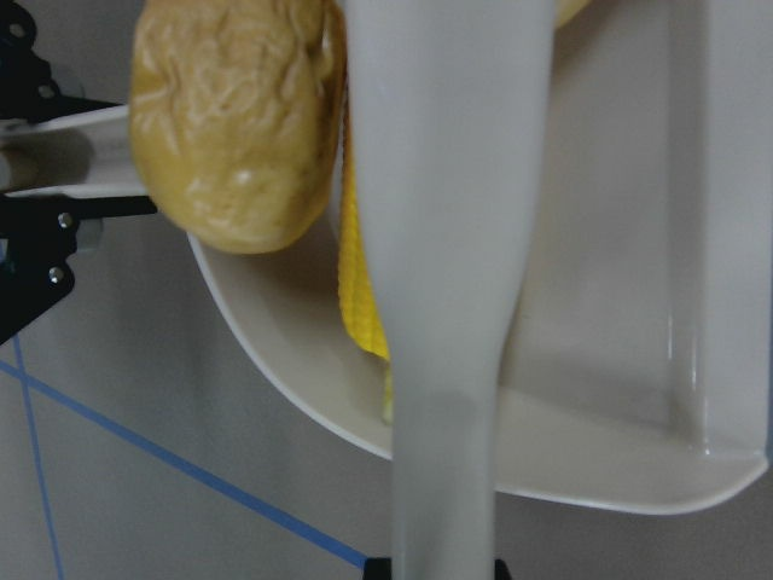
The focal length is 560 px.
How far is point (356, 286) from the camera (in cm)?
16.2
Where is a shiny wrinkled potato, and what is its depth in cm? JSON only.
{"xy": [237, 79], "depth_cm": 12.8}
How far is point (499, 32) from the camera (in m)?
0.109
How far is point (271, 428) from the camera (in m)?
0.300
